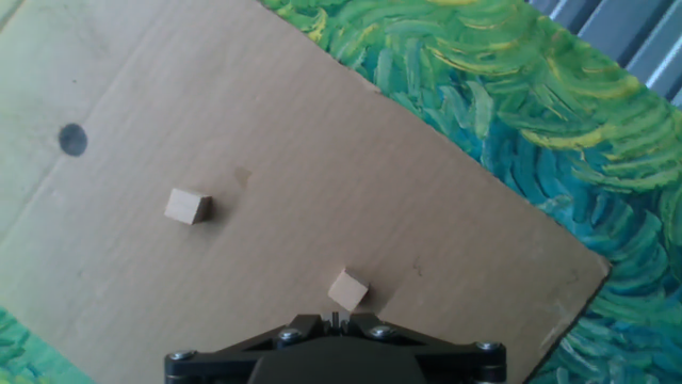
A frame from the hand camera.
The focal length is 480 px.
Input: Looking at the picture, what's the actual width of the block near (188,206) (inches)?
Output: 1 in
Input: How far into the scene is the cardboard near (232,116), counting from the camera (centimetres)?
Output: 33 cm
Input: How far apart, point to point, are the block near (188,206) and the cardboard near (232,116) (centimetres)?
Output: 7 cm
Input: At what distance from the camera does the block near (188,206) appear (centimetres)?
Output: 32 cm
